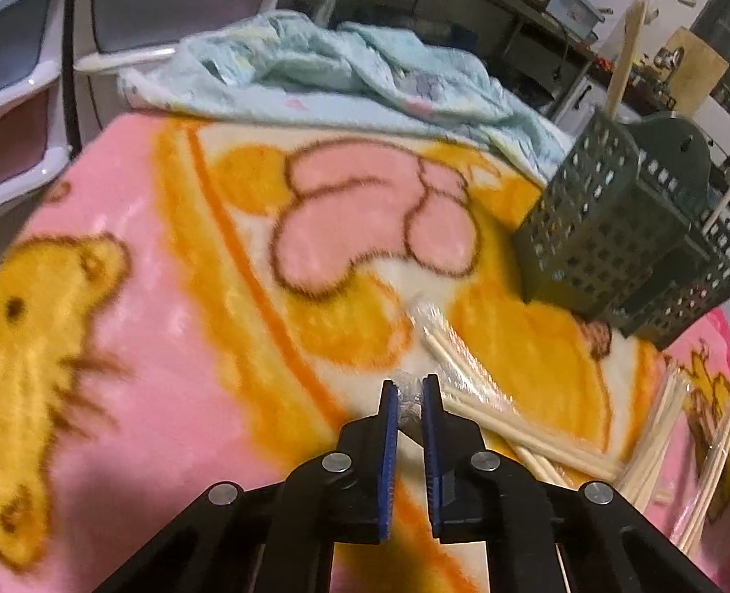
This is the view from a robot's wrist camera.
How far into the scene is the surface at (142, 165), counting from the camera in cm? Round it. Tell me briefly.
About 19 centimetres from the camera.

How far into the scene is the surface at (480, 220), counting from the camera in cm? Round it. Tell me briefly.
About 26 centimetres from the camera.

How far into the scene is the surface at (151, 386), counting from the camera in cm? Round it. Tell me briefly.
About 12 centimetres from the camera.

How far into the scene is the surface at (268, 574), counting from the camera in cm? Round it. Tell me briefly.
About 5 centimetres from the camera.

